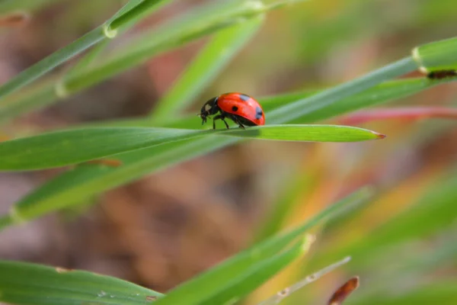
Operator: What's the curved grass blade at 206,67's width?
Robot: 0.4 centimeters.
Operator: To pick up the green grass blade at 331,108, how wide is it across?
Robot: 0.3 centimeters.
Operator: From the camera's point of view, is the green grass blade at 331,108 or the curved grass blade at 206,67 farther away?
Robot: The curved grass blade.
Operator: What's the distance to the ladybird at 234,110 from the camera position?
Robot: 9.6 centimeters.
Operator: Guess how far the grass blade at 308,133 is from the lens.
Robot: 7.7 centimeters.
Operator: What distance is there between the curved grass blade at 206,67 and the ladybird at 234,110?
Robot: 1.7 centimeters.
